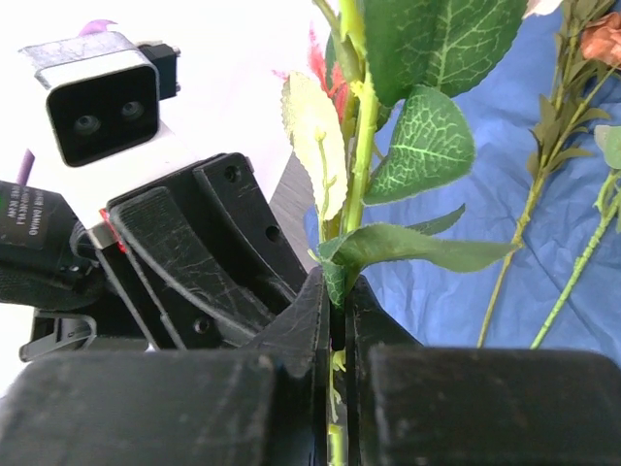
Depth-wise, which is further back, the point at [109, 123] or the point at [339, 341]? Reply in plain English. The point at [109, 123] is farther.
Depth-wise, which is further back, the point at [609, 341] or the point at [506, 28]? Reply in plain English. The point at [609, 341] is farther.
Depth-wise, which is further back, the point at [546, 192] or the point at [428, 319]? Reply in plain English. The point at [428, 319] is farther.
